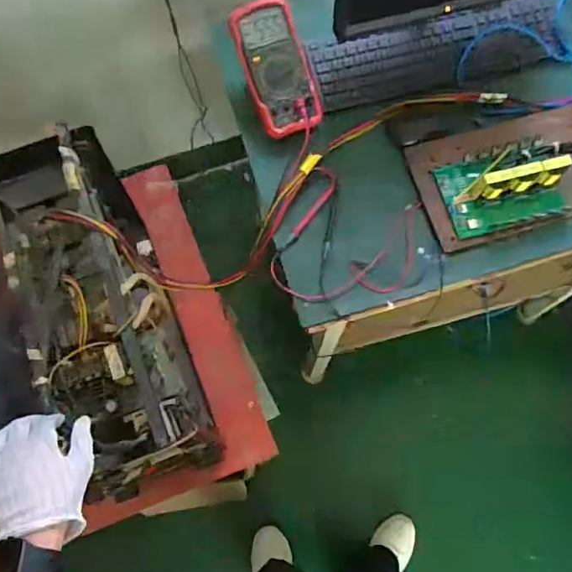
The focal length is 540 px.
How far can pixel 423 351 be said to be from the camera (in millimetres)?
1523

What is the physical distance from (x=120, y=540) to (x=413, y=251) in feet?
3.531

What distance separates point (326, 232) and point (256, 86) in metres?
0.254

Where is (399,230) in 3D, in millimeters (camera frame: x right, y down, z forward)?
(174, -83, 846)

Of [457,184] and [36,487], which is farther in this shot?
[457,184]

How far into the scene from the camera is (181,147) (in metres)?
1.786

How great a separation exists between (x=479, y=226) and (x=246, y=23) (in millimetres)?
474

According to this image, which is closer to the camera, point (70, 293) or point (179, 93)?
point (70, 293)

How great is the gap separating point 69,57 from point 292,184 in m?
1.072

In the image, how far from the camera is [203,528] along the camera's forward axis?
1.461 meters

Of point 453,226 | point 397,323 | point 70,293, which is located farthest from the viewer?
point 397,323

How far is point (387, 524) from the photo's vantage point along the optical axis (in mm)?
1360

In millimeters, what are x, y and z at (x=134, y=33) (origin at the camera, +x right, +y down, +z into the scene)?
(-439, -722, 1594)

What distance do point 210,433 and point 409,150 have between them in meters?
0.568

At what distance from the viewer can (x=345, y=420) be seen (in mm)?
1563

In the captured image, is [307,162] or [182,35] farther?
[182,35]

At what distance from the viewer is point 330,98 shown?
929 mm

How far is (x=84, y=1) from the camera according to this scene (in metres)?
1.509

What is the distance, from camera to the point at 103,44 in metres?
1.584

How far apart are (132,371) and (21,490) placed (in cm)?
18.9

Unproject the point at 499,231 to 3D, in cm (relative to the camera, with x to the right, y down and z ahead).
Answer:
(31.9, -7.8, 82.5)

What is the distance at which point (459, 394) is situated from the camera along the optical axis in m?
1.549

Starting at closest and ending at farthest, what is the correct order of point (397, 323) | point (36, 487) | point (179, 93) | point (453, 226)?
1. point (36, 487)
2. point (453, 226)
3. point (397, 323)
4. point (179, 93)
